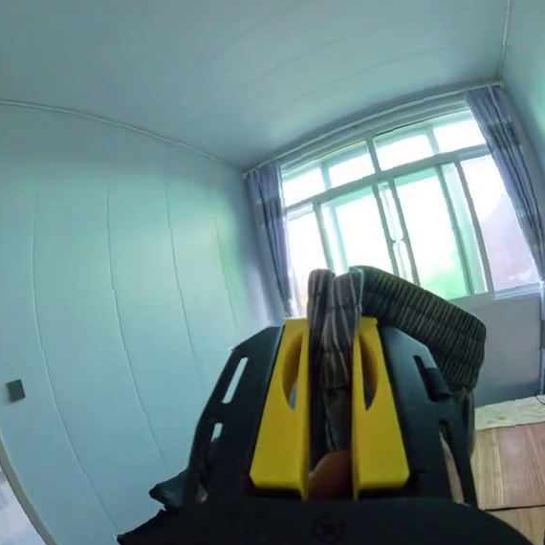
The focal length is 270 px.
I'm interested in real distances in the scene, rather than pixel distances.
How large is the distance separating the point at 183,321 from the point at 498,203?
315.5 cm

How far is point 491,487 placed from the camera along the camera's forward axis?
0.653 m

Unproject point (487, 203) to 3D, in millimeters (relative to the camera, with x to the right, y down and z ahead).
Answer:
(1977, -778, 2020)

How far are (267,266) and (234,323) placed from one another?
2.894ft

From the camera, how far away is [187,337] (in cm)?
238.4

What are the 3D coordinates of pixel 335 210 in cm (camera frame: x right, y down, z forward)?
(69.7, -72.9, 306.4)

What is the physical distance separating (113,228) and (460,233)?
3.113 m

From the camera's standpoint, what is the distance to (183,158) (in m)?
2.862

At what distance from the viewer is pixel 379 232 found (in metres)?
2.725

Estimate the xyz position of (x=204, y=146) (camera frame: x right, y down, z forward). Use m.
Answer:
(-0.830, -1.455, 3.010)

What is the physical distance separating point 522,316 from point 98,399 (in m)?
3.616

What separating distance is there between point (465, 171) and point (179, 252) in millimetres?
2884

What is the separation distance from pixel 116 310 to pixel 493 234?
10.955 ft

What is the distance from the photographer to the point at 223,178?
3.275 m

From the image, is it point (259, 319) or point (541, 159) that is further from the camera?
point (259, 319)

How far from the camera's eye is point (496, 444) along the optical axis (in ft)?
2.995

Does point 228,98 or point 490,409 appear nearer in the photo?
point 490,409

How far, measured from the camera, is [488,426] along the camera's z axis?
1098mm

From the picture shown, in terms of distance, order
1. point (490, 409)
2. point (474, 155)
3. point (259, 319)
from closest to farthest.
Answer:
point (490, 409)
point (474, 155)
point (259, 319)

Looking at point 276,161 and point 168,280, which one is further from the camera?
point 276,161

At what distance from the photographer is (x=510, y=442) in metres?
0.870

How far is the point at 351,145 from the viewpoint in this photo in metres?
2.901

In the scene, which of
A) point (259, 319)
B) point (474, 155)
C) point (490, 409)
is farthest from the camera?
point (259, 319)
